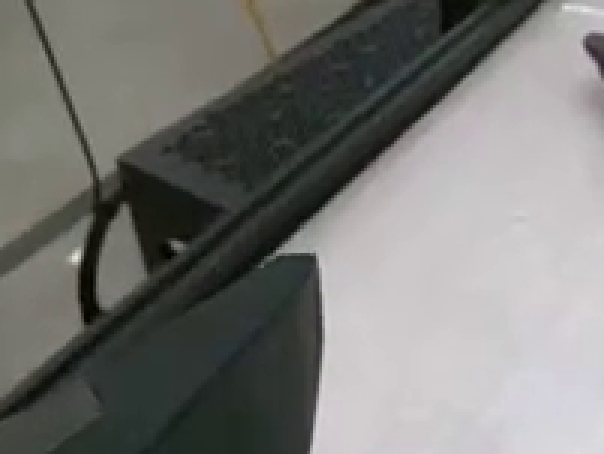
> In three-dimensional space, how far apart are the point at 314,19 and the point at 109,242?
1285 millimetres
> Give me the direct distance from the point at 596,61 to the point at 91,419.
504 millimetres
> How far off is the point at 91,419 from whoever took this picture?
72 millimetres
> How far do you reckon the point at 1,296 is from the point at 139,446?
1850 millimetres
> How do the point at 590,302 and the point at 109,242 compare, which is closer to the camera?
the point at 590,302
